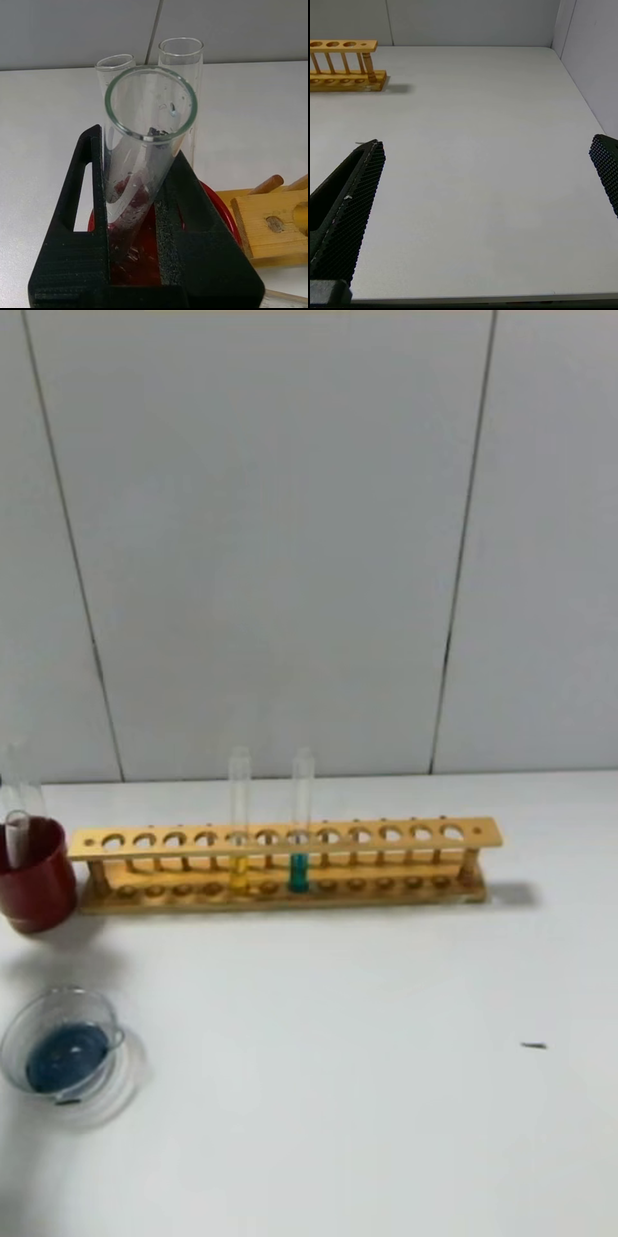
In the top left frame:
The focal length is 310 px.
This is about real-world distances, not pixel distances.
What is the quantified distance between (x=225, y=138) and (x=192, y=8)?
12.6 cm

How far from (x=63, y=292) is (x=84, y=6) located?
0.843 feet

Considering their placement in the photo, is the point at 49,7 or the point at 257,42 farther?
the point at 257,42

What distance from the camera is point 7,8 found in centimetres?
24.6

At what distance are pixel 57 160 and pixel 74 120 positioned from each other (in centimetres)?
4.5

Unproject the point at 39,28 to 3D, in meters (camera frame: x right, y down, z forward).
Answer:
(-0.106, -0.117, 0.272)

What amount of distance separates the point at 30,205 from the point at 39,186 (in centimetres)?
1.9

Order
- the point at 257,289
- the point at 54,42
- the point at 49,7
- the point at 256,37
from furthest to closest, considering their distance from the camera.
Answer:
the point at 256,37
the point at 54,42
the point at 49,7
the point at 257,289

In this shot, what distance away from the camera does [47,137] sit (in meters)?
0.28

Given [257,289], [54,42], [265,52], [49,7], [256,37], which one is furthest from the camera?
[265,52]

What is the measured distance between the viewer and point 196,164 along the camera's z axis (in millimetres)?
297

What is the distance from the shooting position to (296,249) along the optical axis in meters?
0.18

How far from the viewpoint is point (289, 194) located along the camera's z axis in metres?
0.20

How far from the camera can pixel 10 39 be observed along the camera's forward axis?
27.4 centimetres

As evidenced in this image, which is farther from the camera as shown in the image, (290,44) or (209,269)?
(290,44)

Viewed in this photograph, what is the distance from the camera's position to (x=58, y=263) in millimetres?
71

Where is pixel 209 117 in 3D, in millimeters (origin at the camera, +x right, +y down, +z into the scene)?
(54, -37, 327)

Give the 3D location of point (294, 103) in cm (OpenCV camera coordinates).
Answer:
(14.6, -5.4, 35.6)

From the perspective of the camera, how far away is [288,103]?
1.162ft

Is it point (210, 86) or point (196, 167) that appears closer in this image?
point (196, 167)

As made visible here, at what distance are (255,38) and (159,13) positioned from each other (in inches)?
4.49

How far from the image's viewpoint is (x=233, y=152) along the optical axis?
0.31 m
